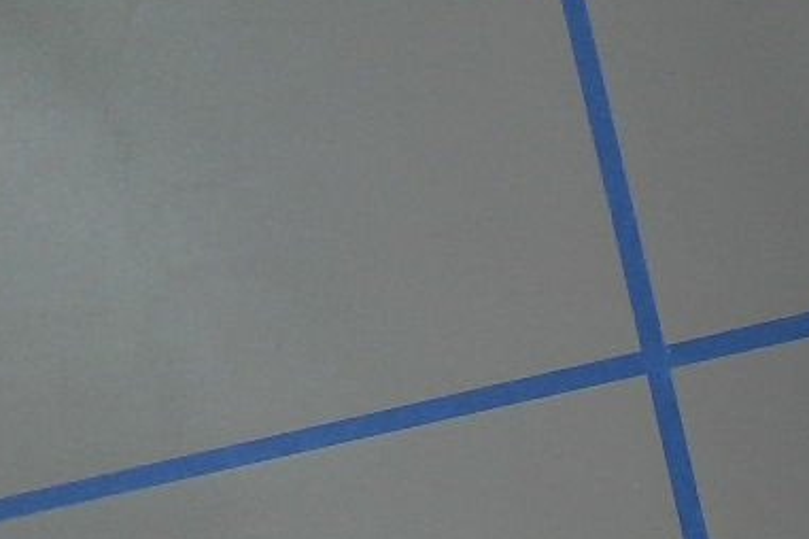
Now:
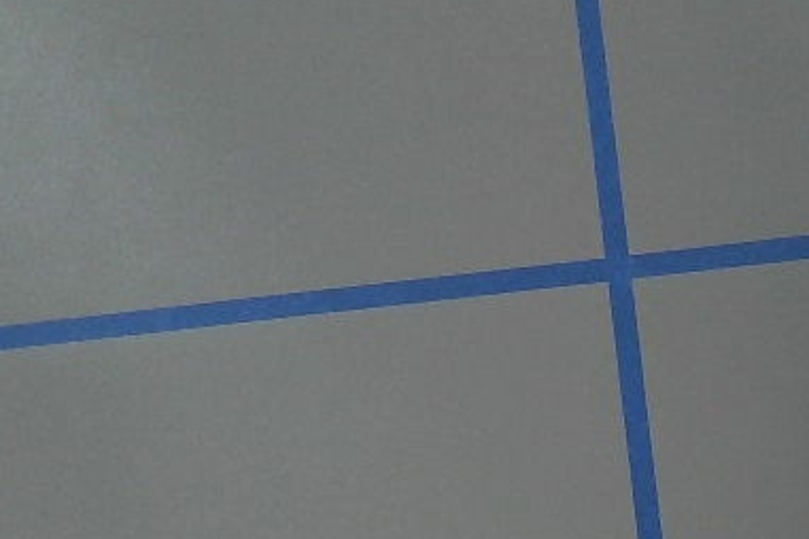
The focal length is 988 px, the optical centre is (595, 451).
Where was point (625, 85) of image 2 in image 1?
[645, 175]
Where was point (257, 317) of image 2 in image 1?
[318, 444]
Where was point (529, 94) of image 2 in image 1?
[552, 196]
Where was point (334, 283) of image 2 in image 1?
[385, 404]
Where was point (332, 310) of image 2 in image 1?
[386, 431]
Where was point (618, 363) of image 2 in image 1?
[666, 454]
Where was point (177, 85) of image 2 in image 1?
[223, 232]
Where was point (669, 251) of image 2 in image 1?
[706, 336]
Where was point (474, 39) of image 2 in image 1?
[494, 149]
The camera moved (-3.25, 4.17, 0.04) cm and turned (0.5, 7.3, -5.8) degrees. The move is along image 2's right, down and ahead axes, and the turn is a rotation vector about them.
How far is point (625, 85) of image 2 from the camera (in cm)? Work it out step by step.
In image 1: (645, 175)
Lens distortion: small
Corrected for the turn = (645, 175) rotated by (-0.5, -7.3, 5.8) degrees = (546, 184)
Parallax in y = 184 − 85 = 99 px
Pixels from centre = 184 − 451 = -267 px
Depth = (focal length × move down − pixels from centre × move ahead) / parallax = (988 × 4.17 − (-267) × 0.04) / 99 = (4119.96 − (-10.68)) / 99 = 4130.64 / 99 = 41.7 cm
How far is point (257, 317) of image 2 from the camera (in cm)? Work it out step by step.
In image 1: (318, 444)
Lens distortion: small
Corrected for the turn = (318, 444) rotated by (-0.5, -7.3, 5.8) degrees = (178, 417)
Parallax in y = 417 − 317 = 100 px
Pixels from centre = 417 − 451 = -34 px
Depth = (focal length × move down − pixels from centre × move ahead) / parallax = (988 × 4.17 − (-34) × 0.04) / 100 = (4119.96 − (-1.36)) / 100 = 4121.32 / 100 = 41.2 cm
